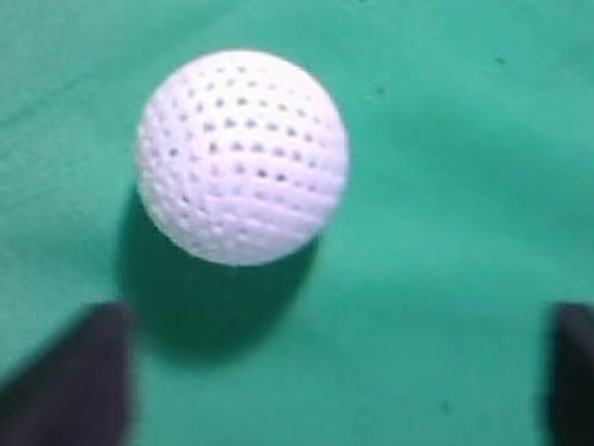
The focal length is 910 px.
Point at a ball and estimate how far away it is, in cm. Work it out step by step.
Position in the image: (241, 160)
Endpoints: (242, 50), (242, 265)
Span in the image = 265 - 50 = 215 px
Physical span ≈ 3.9 cm
Distance = focal length * physical span / span in the image = 910 * 3.9 / 215 = 16.5 cm
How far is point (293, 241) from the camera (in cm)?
16.1
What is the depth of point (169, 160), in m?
0.157
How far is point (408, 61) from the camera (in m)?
0.194
